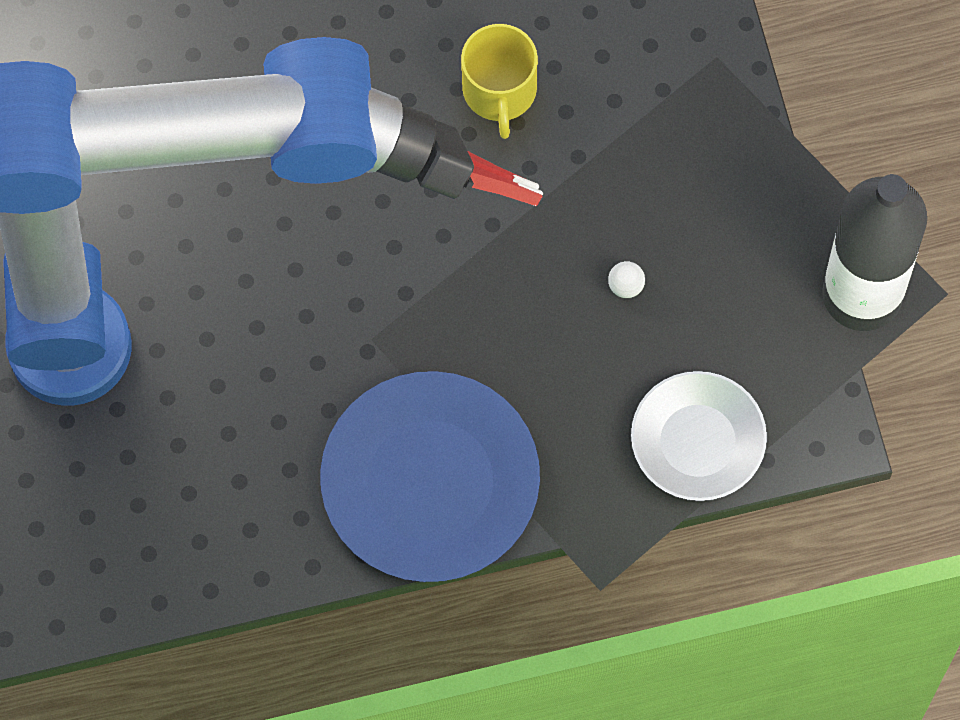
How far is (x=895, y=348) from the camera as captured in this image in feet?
15.36

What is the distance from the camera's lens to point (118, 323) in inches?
146.01

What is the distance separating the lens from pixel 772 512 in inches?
181.46

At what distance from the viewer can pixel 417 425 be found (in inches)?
145.69

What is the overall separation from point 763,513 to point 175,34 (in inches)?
46.83

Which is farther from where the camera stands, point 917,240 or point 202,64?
point 202,64

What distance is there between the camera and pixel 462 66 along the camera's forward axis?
12.325 ft

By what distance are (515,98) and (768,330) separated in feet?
1.23

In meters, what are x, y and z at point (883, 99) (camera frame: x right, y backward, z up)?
(0.564, -4.800, 0.364)

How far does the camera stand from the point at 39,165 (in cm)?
311.8

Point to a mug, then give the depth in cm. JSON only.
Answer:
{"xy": [499, 73], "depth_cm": 383.2}

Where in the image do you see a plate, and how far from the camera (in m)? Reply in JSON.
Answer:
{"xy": [698, 435], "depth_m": 3.694}

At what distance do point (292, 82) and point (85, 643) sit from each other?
70.4 cm

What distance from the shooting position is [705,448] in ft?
12.10

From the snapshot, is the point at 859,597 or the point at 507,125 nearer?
the point at 859,597

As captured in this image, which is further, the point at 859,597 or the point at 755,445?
the point at 755,445

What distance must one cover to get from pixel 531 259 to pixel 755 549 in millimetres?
956

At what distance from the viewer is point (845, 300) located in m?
3.67

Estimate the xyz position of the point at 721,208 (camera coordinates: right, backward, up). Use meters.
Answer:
(0.266, -3.782, 0.167)
